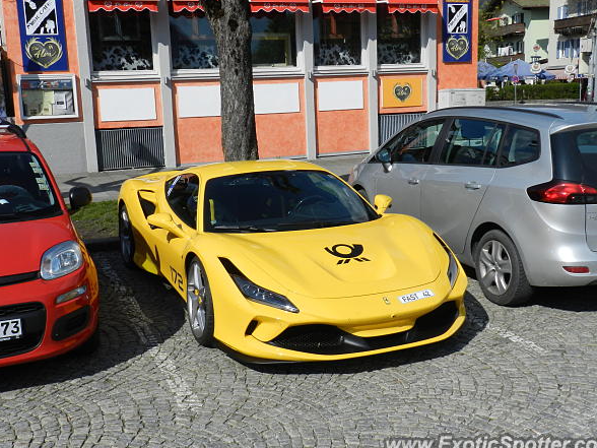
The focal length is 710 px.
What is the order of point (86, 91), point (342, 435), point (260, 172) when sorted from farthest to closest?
point (86, 91), point (260, 172), point (342, 435)

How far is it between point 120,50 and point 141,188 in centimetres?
897

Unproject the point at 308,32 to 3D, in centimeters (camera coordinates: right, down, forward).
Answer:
(22, -438, 1629)

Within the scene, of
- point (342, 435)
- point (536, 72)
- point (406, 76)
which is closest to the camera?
point (342, 435)

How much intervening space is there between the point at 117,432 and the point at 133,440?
0.50 ft

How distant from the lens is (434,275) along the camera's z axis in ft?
15.9

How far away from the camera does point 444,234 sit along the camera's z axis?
21.8ft

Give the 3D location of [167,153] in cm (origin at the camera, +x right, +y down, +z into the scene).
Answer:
(-286, -152, 1555)

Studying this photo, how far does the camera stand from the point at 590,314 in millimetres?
5729

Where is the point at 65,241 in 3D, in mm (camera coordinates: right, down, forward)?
(-1575, 117, 4833)

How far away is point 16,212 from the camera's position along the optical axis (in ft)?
17.2

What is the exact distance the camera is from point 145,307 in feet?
20.4

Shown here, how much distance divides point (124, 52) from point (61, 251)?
1124 cm

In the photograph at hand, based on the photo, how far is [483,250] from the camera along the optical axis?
6145 mm

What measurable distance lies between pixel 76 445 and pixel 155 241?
106 inches

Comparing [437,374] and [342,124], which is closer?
[437,374]

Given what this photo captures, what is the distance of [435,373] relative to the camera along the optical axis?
458 cm

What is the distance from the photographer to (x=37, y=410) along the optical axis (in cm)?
419

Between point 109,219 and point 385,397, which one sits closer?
point 385,397

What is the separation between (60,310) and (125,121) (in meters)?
11.2

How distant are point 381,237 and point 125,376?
2.05m

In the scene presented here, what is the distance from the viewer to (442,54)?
17.7 m
